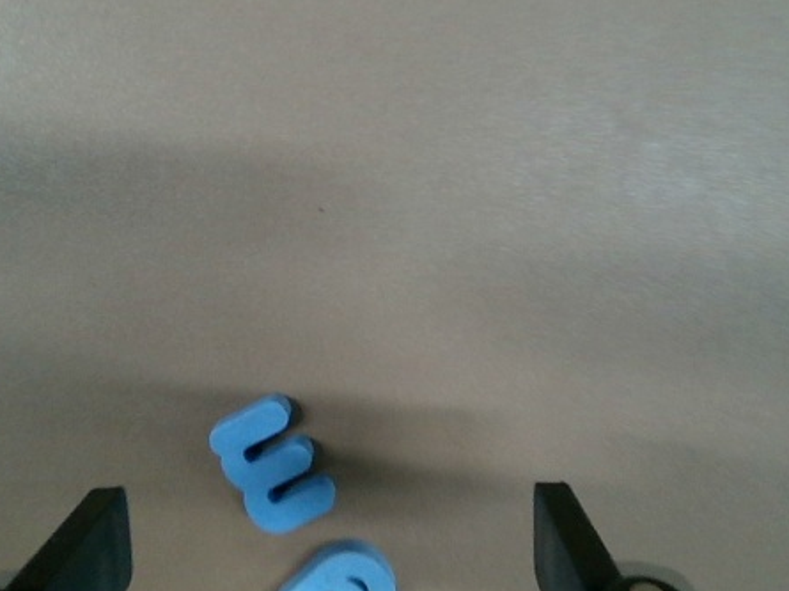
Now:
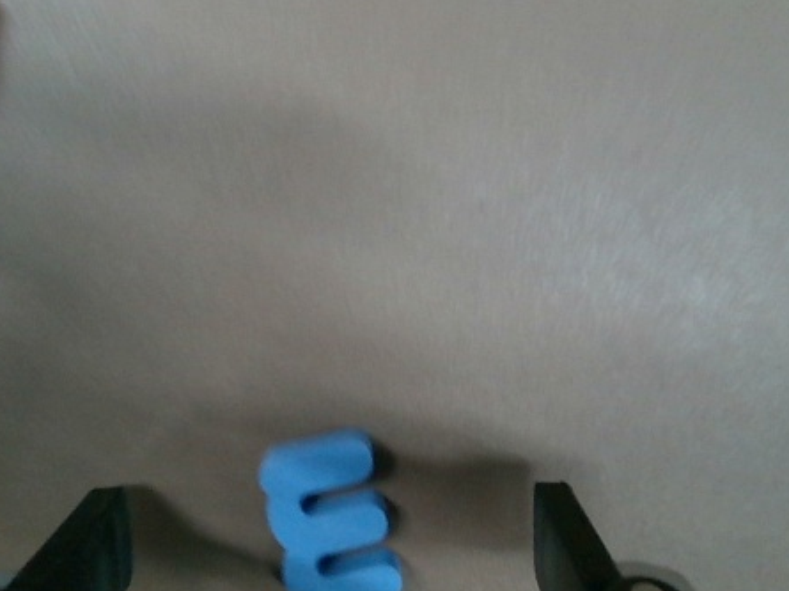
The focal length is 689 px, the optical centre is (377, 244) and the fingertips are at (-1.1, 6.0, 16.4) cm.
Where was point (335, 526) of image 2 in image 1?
[273, 466]
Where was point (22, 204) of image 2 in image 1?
out of view
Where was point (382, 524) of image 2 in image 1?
[308, 457]
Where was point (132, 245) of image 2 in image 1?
[84, 301]
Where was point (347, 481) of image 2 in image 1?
[273, 433]
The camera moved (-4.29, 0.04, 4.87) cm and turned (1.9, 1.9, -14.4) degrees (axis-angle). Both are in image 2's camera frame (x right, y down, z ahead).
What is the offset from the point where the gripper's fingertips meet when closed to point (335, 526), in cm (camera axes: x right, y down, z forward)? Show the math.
Match in image 1: (273, 466)
Lens distortion: small
Without the rotation = (273, 466) rotated by (-1.9, -1.9, 14.4) degrees = (193, 456)
Shift in x = 193 - 335 = -142 px
Pixels from centre = 193 - 377 = -184 px
Depth = (focal length * move right - pixels from centre * move ahead) / shift = (689 * (-4.29) - (-184) * 4.87) / (-142) = (-2955.81 - (-896.08)) / (-142) = -2059.73 / (-142) = 14.5 cm
Right of the camera = (x - centre x) * depth / focal length = (335 - 377) * 14.5 / 689 = -0.9 cm
Down from the camera = (y - centre y) * depth / focal length = (526 - 244) * 14.5 / 689 = 5.9 cm
Offset = (right, down, depth) - fingertips = (-0.9, 5.9, 14.5) - (-1.1, 6.0, 16.4) = (0.2, -0.1, -1.9) cm
Between the fingers? yes
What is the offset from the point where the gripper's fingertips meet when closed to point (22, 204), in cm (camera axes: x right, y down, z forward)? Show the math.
Match in image 1: out of view, so can't triangulate
Depth ≈ 14.5 cm
Right of the camera = (x - centre x) * depth / focal length = (22 - 377) * 14.5 / 689 = -7.5 cm
Down from the camera = (y - centre y) * depth / focal length = (204 - 244) * 14.5 / 689 = -0.8 cm
Offset = (right, down, depth) - fingertips = (-7.5, -0.8, 14.5) - (-1.1, 6.0, 16.4) = (-6.4, -6.8, -1.9) cm
Between the fingers? no
